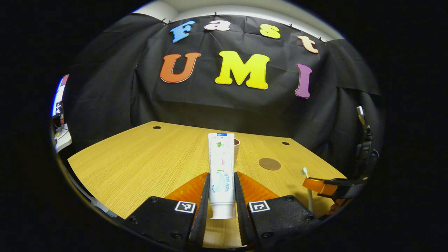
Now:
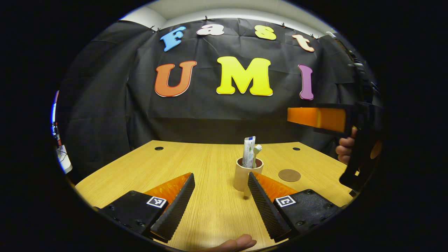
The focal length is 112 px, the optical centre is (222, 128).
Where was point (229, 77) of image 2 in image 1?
[228, 69]
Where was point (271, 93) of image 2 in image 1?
[266, 87]
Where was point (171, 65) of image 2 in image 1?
[177, 55]
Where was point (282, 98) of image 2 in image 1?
[277, 93]
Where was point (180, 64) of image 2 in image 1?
[186, 55]
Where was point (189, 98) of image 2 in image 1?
[189, 85]
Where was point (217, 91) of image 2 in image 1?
[216, 81]
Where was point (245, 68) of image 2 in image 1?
[244, 62]
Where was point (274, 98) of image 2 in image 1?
[269, 92]
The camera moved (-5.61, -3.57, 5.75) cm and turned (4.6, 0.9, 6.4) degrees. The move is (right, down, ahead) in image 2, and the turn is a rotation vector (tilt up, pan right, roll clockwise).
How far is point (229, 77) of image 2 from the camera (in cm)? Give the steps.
In image 1: (228, 69)
Lens distortion: too large to triangulate
Estimated depth ≈ 59.7 cm
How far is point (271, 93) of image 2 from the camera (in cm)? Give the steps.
In image 1: (266, 87)
Lens distortion: too large to triangulate
Estimated depth ≈ 60.4 cm
